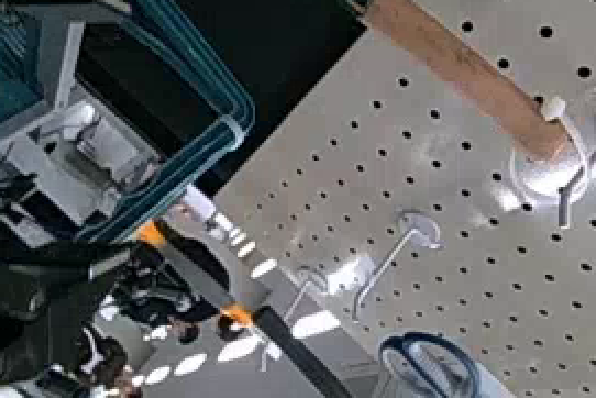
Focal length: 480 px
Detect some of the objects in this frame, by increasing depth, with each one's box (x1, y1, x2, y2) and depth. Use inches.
- white pegboard hook: [352, 211, 440, 323], 14.7 in
- white pegboard hook: [260, 266, 328, 372], 20.0 in

